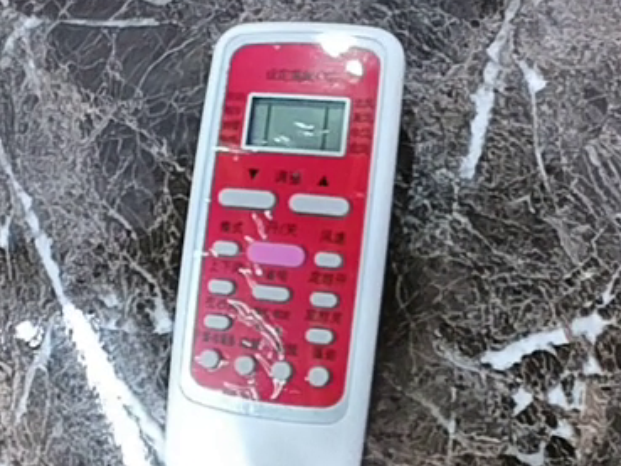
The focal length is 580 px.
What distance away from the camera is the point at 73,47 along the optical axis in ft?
0.659

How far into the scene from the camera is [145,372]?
0.169m

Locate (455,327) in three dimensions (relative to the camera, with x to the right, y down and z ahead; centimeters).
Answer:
(4.1, 2.7, 15.9)

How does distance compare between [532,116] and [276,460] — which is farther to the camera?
[532,116]

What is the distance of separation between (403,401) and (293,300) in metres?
0.045

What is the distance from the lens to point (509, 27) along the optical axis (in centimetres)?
17.7

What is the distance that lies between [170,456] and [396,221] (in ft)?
0.306

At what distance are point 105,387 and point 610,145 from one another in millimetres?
176

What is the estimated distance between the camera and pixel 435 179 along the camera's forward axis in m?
0.169

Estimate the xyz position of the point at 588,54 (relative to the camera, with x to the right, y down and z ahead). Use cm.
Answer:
(9.2, -6.1, 17.1)

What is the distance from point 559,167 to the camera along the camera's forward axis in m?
0.165

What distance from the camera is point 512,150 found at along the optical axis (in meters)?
0.168

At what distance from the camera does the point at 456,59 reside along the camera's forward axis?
0.177 metres

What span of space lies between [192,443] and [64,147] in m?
0.113

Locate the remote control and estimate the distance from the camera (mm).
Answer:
(286, 259), 144 mm

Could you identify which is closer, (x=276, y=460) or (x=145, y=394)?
(x=276, y=460)

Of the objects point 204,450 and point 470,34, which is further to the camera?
point 470,34

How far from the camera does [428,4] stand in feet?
0.601
